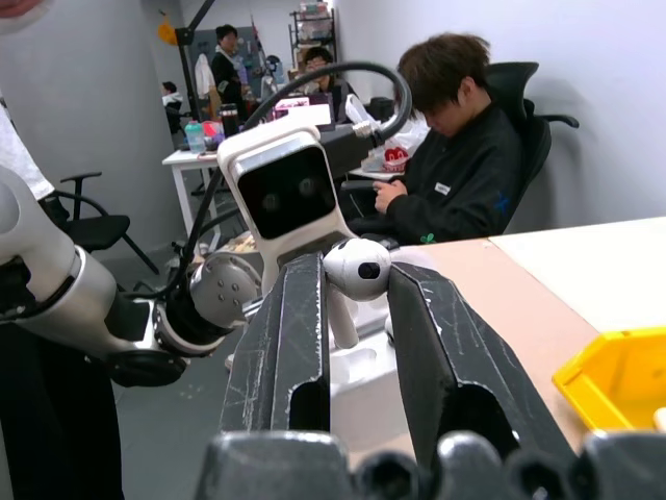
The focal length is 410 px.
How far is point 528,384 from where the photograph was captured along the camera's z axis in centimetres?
6.1

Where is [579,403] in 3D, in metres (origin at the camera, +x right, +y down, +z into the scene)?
(0.203, 0.124, 0.323)

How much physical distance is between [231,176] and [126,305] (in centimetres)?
19.3

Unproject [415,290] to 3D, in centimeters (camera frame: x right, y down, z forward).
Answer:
(1.7, 0.8, 7.8)

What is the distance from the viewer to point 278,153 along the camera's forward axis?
167 millimetres

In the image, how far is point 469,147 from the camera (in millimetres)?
987

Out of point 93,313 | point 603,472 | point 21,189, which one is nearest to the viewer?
point 603,472

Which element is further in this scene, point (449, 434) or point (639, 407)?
point (639, 407)

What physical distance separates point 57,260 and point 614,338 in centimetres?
42.4

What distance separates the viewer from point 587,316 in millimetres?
488

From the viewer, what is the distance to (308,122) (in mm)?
174

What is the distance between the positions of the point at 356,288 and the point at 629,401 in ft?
1.248

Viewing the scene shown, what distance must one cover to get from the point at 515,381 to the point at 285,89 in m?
0.193

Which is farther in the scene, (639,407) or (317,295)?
(639,407)

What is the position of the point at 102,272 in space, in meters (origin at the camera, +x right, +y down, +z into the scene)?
(-0.163, 0.017, 0.295)

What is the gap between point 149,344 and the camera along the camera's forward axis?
0.317m

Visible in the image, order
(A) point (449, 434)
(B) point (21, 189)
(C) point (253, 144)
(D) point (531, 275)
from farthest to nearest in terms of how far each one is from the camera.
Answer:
(D) point (531, 275)
(B) point (21, 189)
(C) point (253, 144)
(A) point (449, 434)

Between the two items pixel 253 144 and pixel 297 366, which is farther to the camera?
pixel 253 144

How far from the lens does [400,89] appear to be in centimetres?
20.8

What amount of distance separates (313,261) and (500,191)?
3.026 ft

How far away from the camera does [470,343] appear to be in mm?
66

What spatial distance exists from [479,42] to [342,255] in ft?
3.498

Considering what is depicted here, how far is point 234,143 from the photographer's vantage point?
17.7 centimetres
